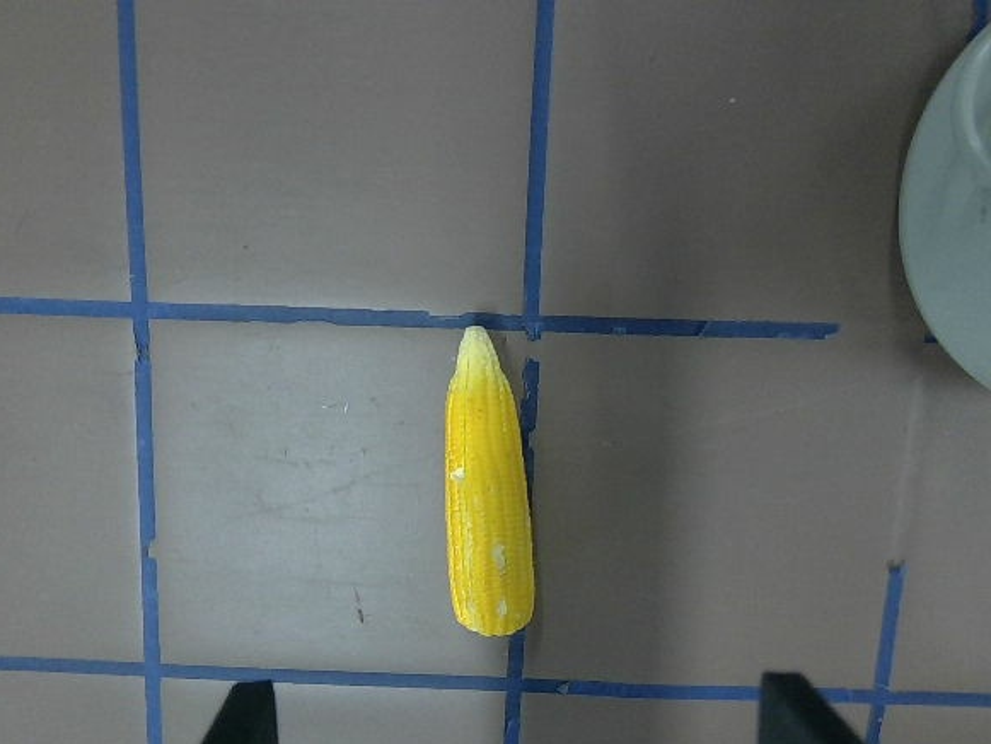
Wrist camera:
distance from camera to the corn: 0.451 m
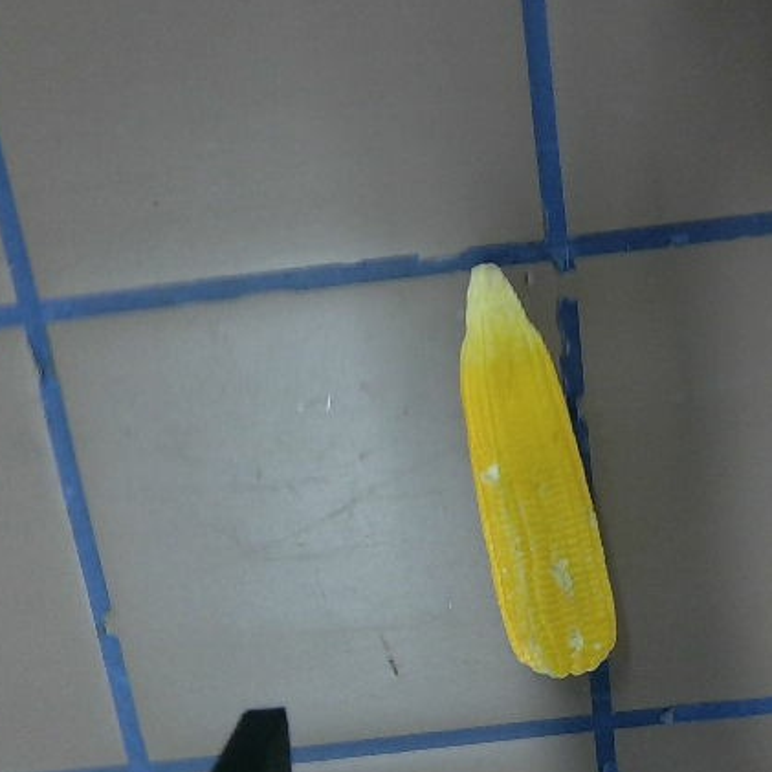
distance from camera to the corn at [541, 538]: 0.350 m
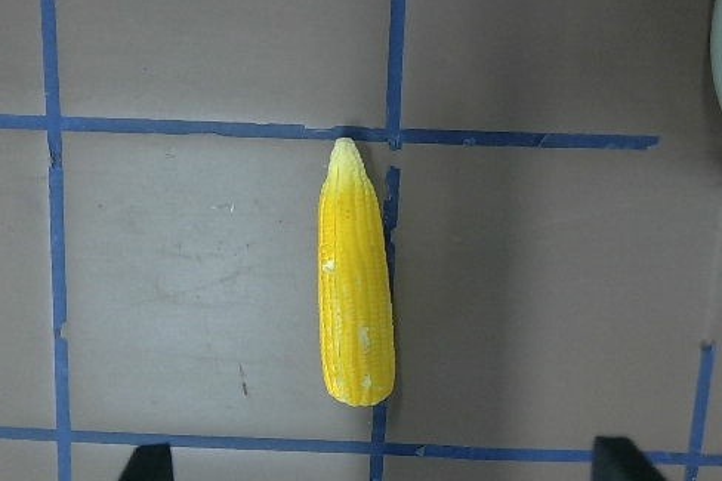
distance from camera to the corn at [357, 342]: 0.454 m
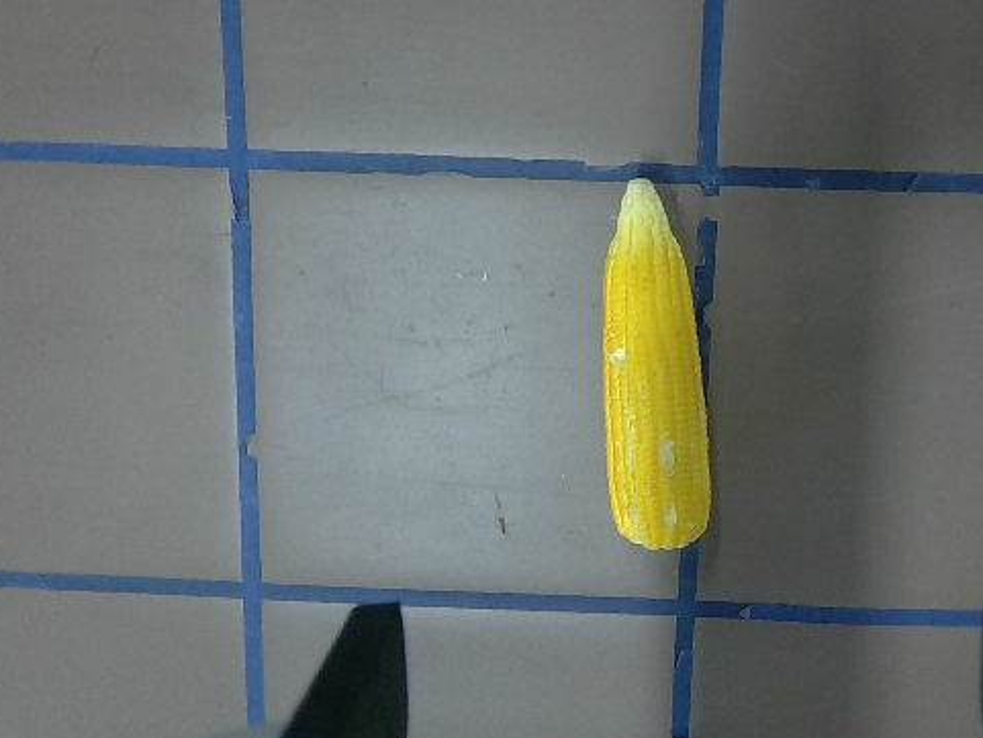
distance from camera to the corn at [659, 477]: 0.455 m
